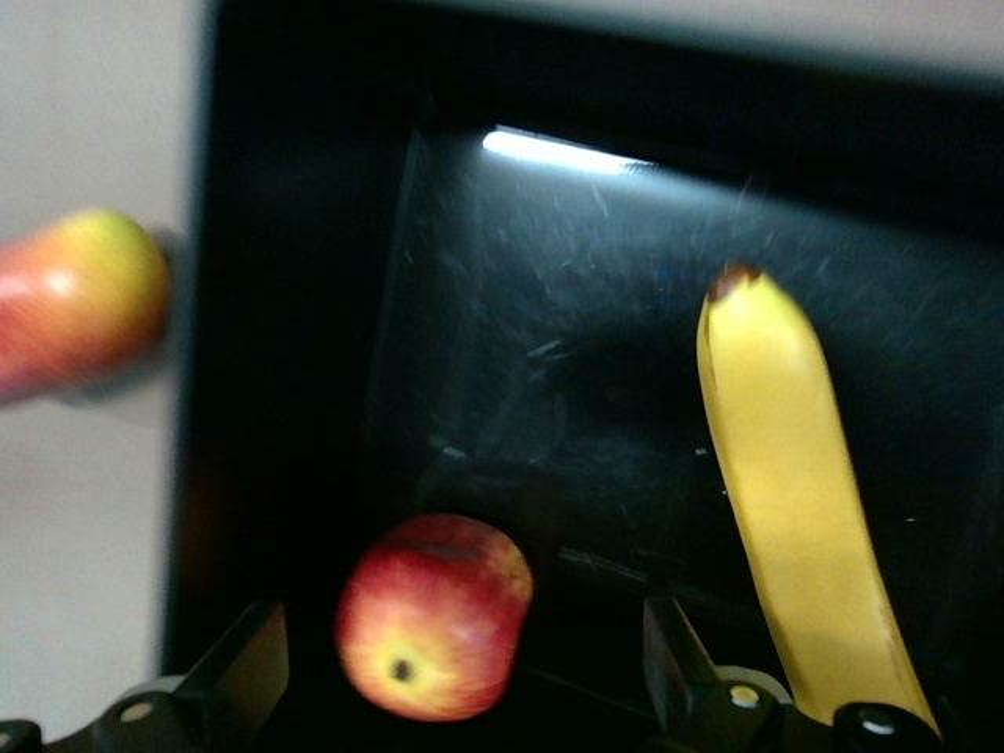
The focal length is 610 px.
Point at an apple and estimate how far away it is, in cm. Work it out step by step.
Position in the image: (435, 617)
Edges: (403, 716), (458, 516)
Size in pixels = √((458 − 403)² + (716 − 516)²) = 207 px
True size ≈ 7.3 cm
Depth = focal length × true size / size in pixels = 610 × 7.3 / 207 = 21.5 cm
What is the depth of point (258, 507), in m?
0.209
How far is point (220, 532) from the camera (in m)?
0.193
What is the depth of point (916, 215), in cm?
19.4
